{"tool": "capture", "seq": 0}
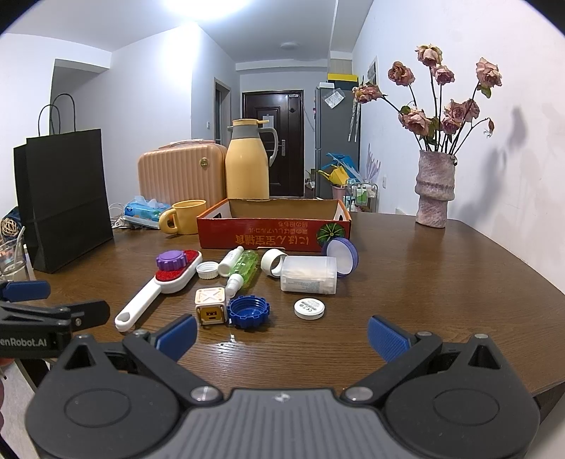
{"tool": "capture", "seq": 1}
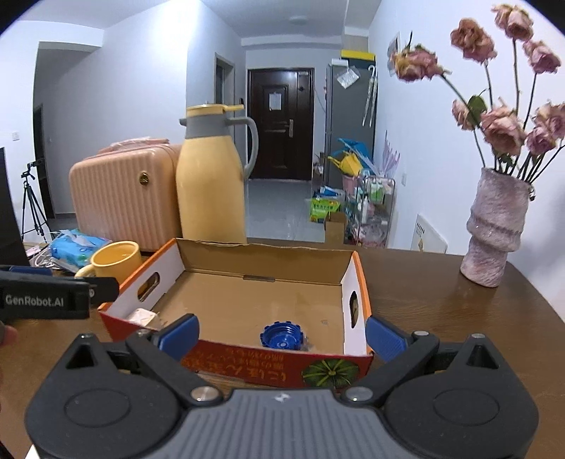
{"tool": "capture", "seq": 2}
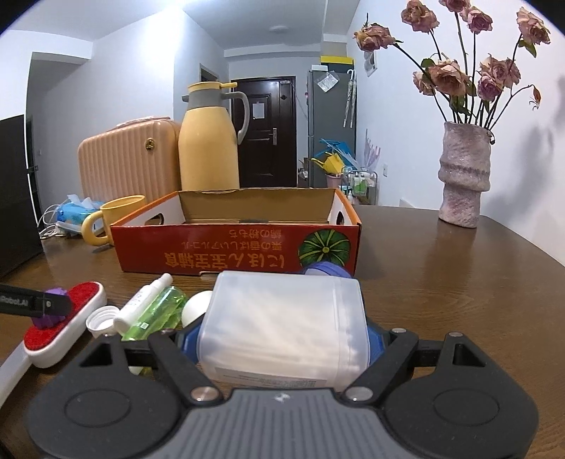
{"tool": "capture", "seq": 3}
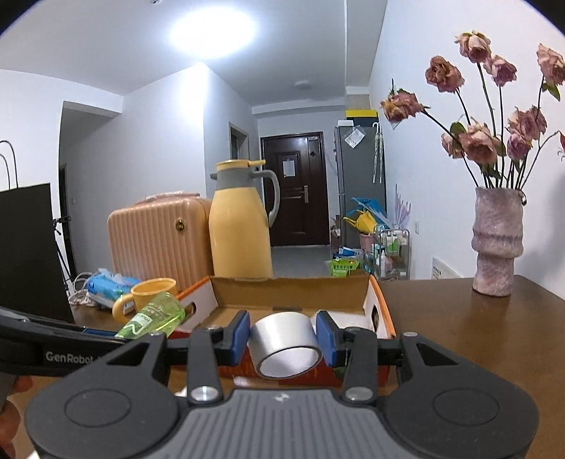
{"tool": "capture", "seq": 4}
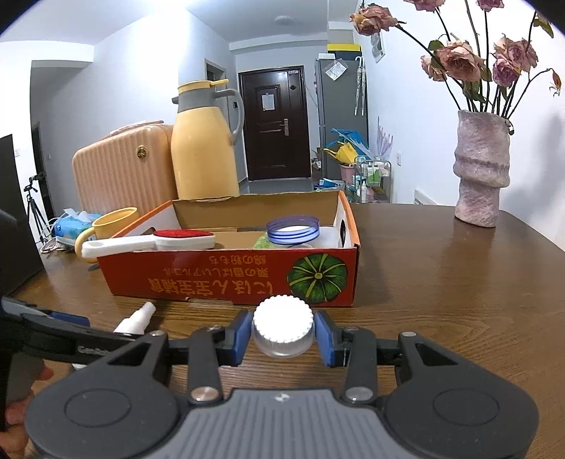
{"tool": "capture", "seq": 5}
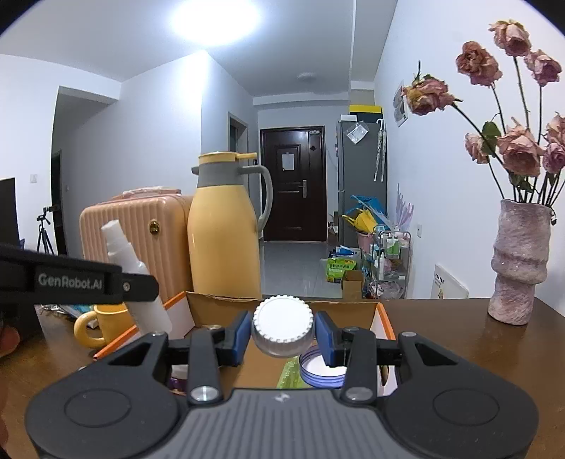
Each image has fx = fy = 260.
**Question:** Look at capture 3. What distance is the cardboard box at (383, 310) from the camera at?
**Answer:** 32.5 cm.

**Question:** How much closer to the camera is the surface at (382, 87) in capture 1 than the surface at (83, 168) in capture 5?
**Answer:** 83.7 cm.

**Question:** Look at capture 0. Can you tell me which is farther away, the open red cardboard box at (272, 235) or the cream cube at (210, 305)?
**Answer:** The open red cardboard box.

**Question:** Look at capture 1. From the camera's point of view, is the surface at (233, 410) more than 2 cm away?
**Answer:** Yes.

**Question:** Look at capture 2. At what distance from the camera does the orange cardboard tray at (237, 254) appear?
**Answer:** 30.5 cm.

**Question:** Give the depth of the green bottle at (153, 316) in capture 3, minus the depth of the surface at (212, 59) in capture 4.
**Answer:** -274.8 cm.

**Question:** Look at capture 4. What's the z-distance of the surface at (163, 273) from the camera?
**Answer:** 27.9 cm.

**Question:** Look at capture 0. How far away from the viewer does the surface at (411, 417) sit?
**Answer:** 4.4 cm.

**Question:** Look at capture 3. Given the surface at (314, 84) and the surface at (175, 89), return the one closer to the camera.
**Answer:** The surface at (175, 89).

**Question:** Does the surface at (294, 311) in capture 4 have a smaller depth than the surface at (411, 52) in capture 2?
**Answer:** Yes.

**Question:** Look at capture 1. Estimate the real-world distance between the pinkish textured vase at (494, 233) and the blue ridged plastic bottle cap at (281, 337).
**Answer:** 44.6 cm.

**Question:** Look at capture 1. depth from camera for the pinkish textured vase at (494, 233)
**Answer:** 38.9 cm.

